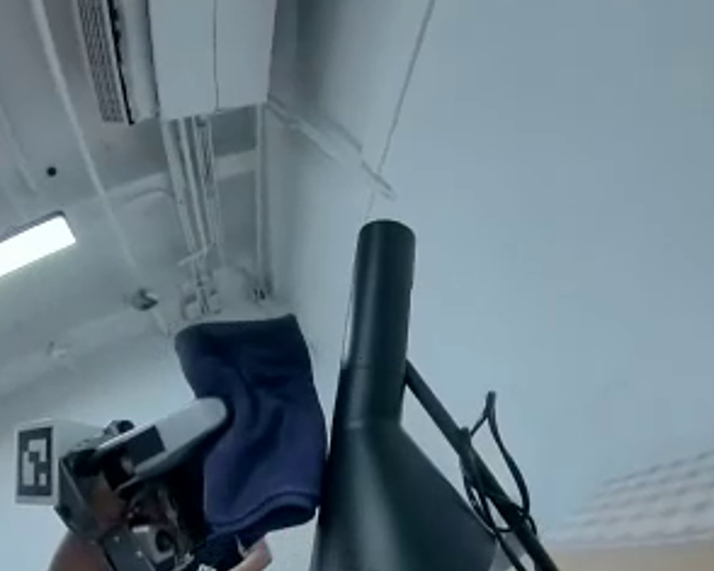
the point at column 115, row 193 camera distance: 2.0m
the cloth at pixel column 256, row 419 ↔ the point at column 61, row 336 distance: 2.9m
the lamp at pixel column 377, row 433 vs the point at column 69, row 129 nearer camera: the lamp at pixel column 377, row 433
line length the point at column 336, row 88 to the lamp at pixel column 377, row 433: 1.8m
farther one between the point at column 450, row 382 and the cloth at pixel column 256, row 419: the point at column 450, row 382
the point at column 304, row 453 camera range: 0.2m
